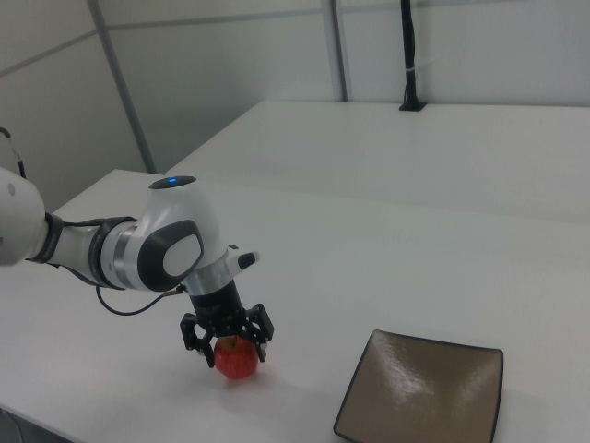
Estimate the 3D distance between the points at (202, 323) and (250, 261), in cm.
13.4
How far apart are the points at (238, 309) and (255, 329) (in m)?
0.058
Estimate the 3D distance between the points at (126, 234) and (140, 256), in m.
0.046
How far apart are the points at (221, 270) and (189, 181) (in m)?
0.148
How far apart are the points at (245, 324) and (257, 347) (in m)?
0.043
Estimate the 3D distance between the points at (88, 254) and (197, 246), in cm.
15.1
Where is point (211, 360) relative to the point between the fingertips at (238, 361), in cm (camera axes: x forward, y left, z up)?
-0.2, 4.6, 0.2
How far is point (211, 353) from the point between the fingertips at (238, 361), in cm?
4.9
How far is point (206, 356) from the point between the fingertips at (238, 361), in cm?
5.5
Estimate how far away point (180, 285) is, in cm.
86.5
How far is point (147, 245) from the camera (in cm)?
73.6
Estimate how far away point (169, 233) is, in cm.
75.6
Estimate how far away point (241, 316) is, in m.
0.907
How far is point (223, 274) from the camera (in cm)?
85.9
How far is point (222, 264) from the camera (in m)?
0.855
